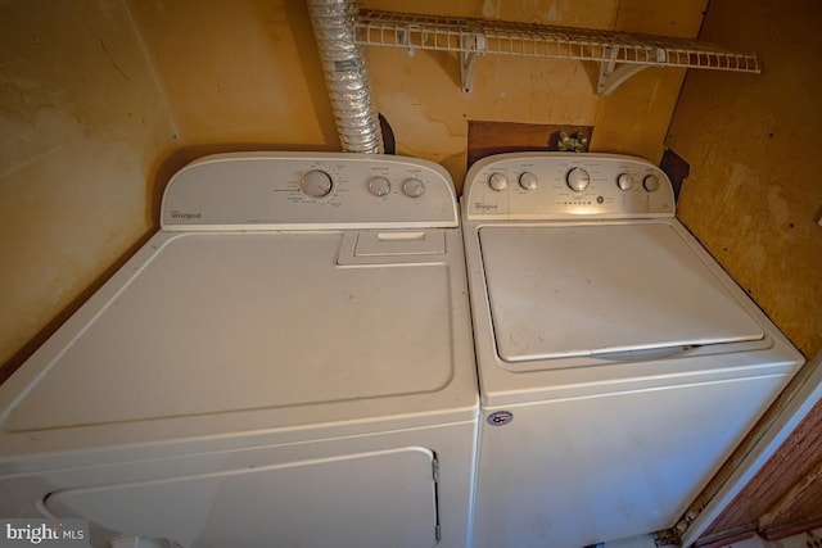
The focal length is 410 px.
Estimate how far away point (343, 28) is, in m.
0.847
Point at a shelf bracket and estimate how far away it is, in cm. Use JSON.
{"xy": [620, 71], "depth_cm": 99.4}
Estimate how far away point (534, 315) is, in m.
0.788
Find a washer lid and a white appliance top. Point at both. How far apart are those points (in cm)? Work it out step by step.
Washer lid: pixel (603, 293), depth: about 83.7 cm
White appliance top: pixel (592, 276), depth: about 87.9 cm
Gap in the image plane: about 3.4 cm
Depth gap = 87.9 - 83.7 = 4.2 cm
Straight-line distance = sqrt(gap in the image plane^2 + depth gap^2) = sqrt(3.4^2 + 4.2^2) = 5.4 cm
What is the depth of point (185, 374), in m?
0.672
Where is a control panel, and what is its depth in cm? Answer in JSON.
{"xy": [310, 191], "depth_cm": 100.0}
